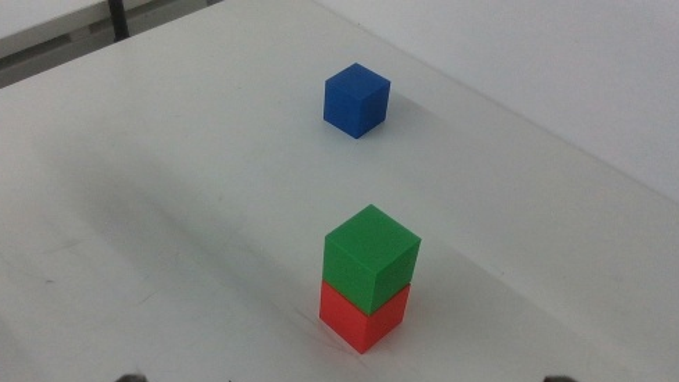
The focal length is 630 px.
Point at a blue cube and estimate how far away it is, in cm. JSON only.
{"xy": [356, 109], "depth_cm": 66.1}
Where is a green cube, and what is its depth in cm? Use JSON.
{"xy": [371, 252], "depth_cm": 44.5}
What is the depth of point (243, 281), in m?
0.55
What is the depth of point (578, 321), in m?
0.54
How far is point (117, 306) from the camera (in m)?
0.52
